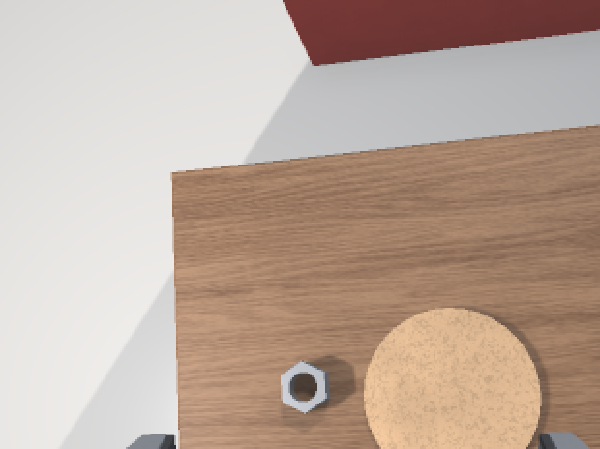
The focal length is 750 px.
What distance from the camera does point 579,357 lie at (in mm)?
413

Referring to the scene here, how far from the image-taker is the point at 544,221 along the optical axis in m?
0.43

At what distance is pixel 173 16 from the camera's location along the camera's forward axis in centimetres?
126.5

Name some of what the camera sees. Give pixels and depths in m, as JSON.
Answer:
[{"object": "coaster", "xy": [451, 397], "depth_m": 0.419}, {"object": "nut", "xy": [291, 393], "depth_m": 0.432}]

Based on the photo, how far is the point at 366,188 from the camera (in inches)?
18.04

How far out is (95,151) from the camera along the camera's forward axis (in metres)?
1.25

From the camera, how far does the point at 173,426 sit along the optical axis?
1128 mm

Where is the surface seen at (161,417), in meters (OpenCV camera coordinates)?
(-0.206, 0.290, 1.134)

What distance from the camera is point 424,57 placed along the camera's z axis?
3.812 feet

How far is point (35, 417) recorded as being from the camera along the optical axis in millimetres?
1175

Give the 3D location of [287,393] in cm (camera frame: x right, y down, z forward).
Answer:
(-0.7, 9.8, 43.0)
